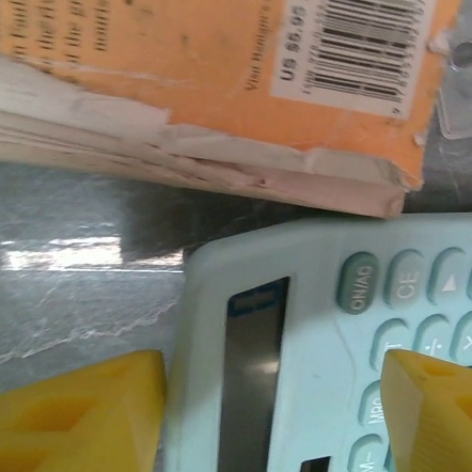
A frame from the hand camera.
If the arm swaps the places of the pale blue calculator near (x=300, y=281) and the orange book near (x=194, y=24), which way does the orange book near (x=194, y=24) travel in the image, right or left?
right
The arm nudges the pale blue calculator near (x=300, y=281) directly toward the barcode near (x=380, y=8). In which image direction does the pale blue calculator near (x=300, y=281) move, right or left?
right
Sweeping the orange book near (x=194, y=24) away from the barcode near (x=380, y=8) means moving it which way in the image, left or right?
left
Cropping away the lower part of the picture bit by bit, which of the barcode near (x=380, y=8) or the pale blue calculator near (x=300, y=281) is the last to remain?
the barcode
